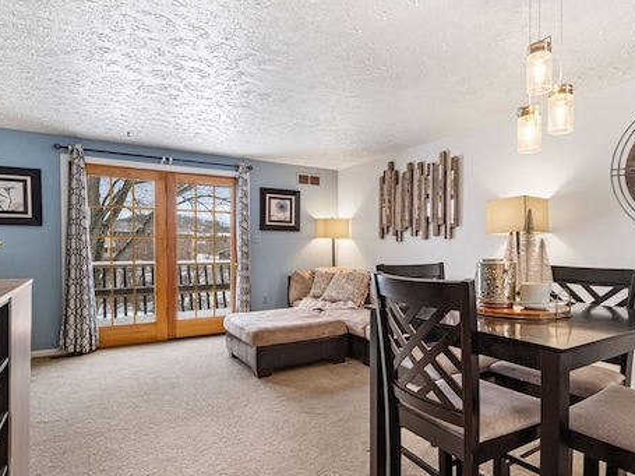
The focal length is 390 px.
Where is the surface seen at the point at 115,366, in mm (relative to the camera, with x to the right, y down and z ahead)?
(-1948, 1258, 4104)

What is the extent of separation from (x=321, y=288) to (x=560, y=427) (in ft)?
13.3

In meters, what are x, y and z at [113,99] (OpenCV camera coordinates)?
(-1.61, -1.11, 3.38)

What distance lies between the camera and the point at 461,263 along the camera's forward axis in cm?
397

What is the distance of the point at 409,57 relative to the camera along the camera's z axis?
241 centimetres

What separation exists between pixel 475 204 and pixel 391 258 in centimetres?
147

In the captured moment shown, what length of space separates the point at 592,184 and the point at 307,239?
389cm

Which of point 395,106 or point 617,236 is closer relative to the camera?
point 617,236

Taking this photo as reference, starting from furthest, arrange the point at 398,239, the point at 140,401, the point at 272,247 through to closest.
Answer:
the point at 272,247
the point at 398,239
the point at 140,401

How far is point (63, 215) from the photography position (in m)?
4.57

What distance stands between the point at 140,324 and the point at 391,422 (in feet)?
13.8

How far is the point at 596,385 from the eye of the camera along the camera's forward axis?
1.59 meters

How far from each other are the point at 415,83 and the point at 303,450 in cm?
253

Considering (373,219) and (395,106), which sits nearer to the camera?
(395,106)

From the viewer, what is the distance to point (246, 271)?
5.34m

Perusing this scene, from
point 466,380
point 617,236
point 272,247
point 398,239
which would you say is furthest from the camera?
point 272,247

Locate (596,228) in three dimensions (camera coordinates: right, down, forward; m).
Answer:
(2.14, -0.07, 2.78)

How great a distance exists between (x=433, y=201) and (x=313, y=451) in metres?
2.91

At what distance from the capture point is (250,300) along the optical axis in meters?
5.39

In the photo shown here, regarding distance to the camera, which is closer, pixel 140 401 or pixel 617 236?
pixel 617 236

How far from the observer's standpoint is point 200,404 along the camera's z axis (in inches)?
120

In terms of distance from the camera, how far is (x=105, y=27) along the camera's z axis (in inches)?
88.9

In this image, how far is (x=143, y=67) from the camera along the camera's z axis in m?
2.74
